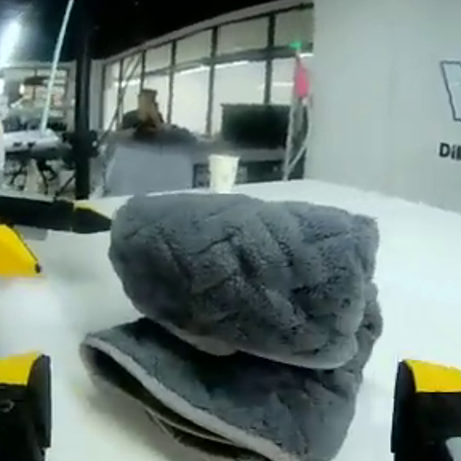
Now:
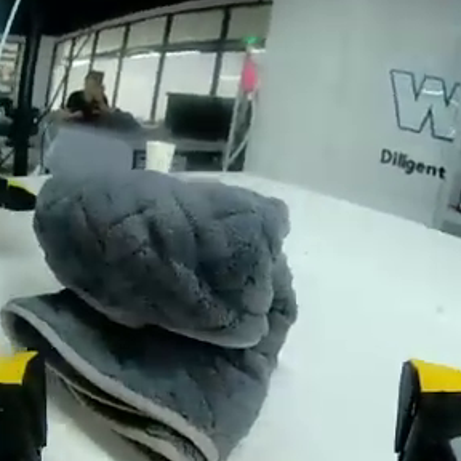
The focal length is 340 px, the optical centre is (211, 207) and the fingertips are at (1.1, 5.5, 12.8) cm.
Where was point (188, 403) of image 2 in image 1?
[282, 431]
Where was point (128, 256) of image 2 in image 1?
[217, 285]
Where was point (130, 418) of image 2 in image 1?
[220, 448]
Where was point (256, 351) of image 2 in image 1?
[345, 369]
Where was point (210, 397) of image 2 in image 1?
[303, 423]
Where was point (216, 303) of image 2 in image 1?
[311, 328]
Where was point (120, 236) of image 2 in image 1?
[208, 265]
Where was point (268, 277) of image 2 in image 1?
[361, 298]
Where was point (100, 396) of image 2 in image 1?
[188, 427]
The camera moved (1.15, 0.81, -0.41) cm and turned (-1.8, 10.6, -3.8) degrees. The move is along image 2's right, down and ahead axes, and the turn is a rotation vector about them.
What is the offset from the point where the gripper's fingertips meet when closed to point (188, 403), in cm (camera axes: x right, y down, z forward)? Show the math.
Match in image 1: (282, 431)
Lens distortion: too large to triangulate
Estimated depth ≈ 13.5 cm
Right of the camera ≈ -1.1 cm
Down from the camera ≈ 8.9 cm
From the fingertips = (right, down, depth) − fingertips = (-1.1, 8.9, 13.5) − (1.1, 5.5, 12.8) = (-2.2, 3.4, 0.7) cm
Between the fingers? no
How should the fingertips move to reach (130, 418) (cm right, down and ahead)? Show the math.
Match in image 1: (220, 448)
Lens distortion: too large to triangulate
Estimated depth ≈ 13.3 cm
Right of the camera ≈ -3.8 cm
Down from the camera ≈ 9.8 cm
From the fingertips = (right, down, depth) − fingertips = (-3.8, 9.8, 13.3) − (1.1, 5.5, 12.8) = (-4.9, 4.3, 0.5) cm
Between the fingers? no
